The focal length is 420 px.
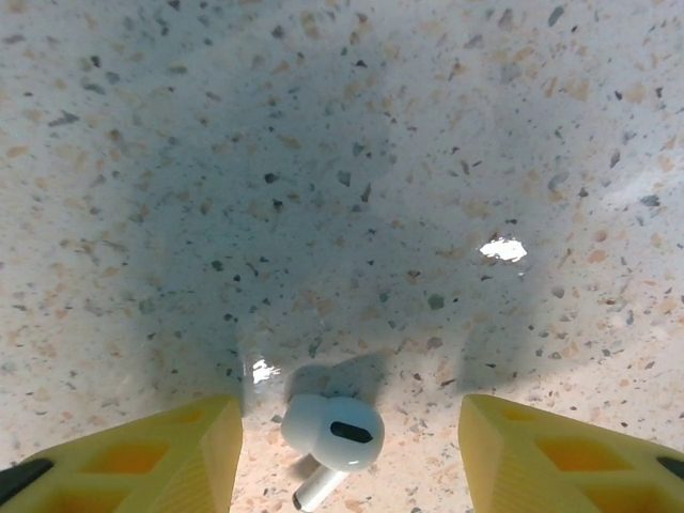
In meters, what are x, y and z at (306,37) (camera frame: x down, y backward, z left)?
(-0.039, -0.073, 0.007)

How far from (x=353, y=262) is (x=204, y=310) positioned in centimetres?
3.3

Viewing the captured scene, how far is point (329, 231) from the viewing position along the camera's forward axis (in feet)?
0.28

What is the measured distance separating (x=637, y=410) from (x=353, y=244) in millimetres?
87

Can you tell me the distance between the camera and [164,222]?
0.269 feet

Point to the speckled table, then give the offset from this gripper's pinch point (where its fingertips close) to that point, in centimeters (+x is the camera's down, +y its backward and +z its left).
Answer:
(353, 160), offset (-5.4, 1.2, 0.0)

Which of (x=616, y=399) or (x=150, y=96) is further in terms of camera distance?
(x=616, y=399)

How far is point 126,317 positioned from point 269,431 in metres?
0.04

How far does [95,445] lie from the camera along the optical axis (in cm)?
6.8

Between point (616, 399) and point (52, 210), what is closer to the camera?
point (52, 210)

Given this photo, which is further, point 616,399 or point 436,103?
point 616,399

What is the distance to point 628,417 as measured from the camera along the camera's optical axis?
0.349 feet

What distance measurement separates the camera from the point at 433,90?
0.255 feet

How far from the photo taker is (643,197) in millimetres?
88

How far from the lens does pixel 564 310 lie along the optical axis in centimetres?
9.5

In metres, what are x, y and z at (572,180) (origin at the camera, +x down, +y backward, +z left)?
(-0.017, -0.085, -0.047)

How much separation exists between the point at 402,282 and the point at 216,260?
0.128ft

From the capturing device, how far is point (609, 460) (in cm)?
6.5
